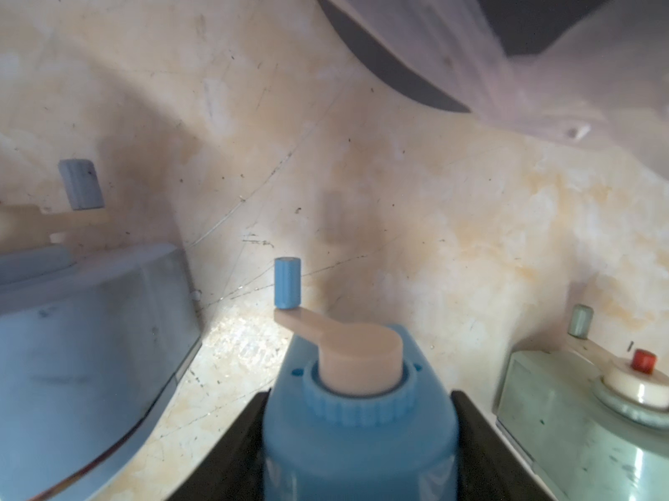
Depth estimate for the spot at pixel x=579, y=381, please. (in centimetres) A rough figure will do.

16 centimetres.

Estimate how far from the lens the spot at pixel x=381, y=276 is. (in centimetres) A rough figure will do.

18 centimetres.

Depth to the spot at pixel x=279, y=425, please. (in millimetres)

76 millimetres.

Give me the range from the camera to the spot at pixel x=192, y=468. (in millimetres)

186 millimetres.

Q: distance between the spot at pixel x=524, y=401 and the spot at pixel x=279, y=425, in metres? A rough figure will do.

0.18 metres.

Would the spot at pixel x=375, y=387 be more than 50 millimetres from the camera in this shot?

Yes.

